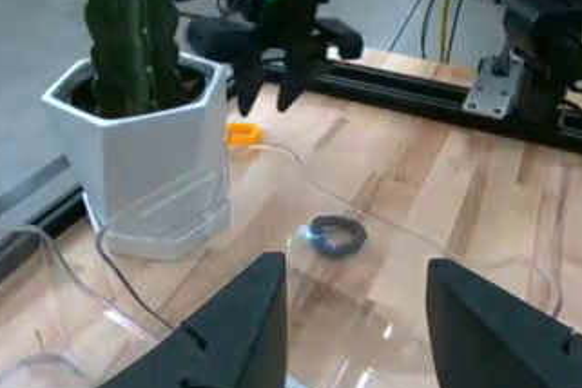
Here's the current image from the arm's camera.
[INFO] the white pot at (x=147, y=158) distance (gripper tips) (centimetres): 35.7
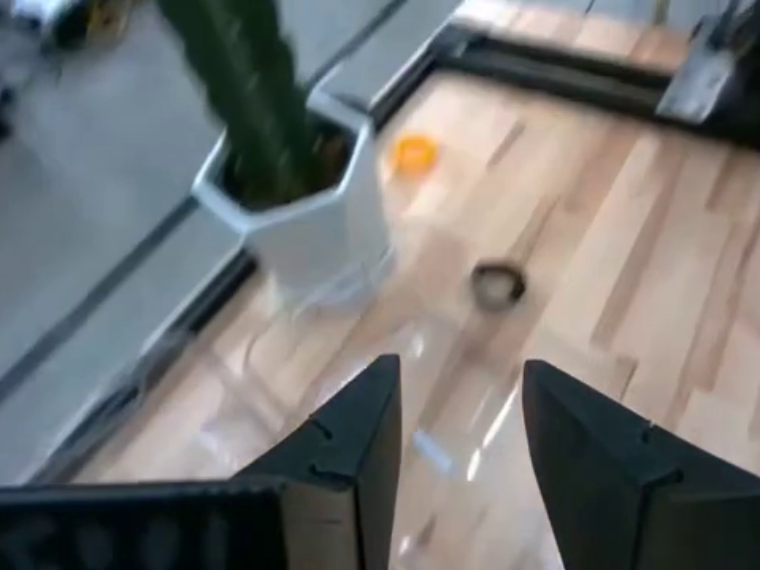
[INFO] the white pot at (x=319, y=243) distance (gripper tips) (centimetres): 31.2
